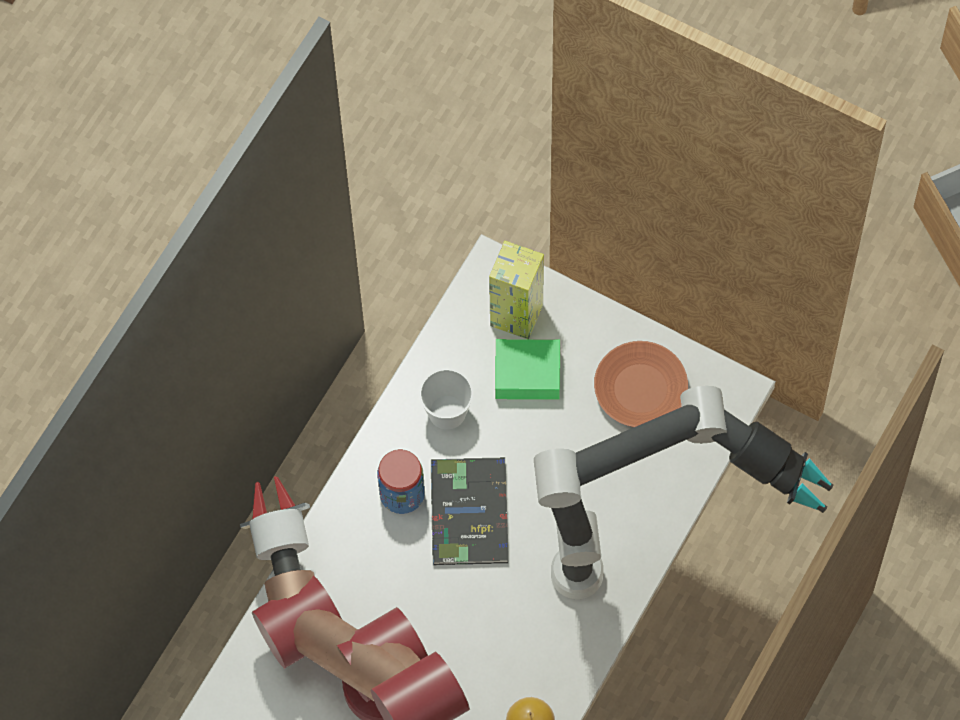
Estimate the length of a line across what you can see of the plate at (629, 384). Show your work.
Physical size ≈ 14.7 cm
Opposite edges: (597, 398), (681, 362)
Size in the image = √((681 - 597)² + (398 - 362)²) = 91 px
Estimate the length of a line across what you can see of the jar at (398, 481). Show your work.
Physical size ≈ 6.9 cm
Opposite edges: (378, 483), (423, 479)
Size in the image = √((423 - 378)² + (483 - 479)²) = 45 px
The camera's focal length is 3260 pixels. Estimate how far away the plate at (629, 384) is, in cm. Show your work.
Depth = focal length × physical size / size in the image = 3260 × 14.7 / 91 = 526.6 cm
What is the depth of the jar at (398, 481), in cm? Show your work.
Depth = focal length × physical size / size in the image = 3260 × 6.9 / 45 = 499.9 cm
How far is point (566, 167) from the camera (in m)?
5.539
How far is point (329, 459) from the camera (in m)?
5.884
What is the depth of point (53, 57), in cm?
621.9
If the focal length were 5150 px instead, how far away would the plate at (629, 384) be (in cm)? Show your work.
Depth = focal length × physical size / size in the image = 5150 × 14.7 / 91 = 831.9 cm
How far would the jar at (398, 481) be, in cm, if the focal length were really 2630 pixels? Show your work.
Depth = focal length × physical size / size in the image = 2630 × 6.9 / 45 = 403.3 cm
